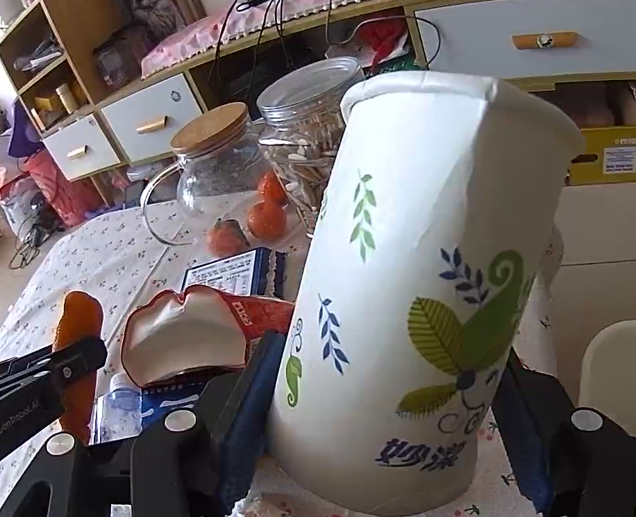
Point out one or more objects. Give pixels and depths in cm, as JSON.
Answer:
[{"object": "sideboard", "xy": [596, 29], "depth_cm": 57.4}, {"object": "white paper cup", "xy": [429, 279], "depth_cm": 7.2}]

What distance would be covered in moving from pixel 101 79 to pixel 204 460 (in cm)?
134.1

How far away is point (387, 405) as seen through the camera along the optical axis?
7.6cm

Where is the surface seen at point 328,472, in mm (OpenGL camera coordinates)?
(1, -44, -81)

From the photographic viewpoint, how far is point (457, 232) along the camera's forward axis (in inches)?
2.75

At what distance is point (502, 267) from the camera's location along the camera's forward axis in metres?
0.071

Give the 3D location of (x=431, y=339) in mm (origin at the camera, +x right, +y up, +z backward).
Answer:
(20, -14, -73)

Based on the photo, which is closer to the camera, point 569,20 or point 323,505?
point 323,505

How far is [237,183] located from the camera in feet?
1.280

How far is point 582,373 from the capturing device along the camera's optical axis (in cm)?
26.4

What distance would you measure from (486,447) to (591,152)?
0.699 m

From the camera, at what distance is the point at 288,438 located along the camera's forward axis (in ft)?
0.282

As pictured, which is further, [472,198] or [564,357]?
[564,357]

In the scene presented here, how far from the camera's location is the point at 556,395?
0.079 metres

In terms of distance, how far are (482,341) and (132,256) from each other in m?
0.516

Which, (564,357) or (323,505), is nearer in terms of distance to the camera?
(323,505)

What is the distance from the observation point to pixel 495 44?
676 millimetres
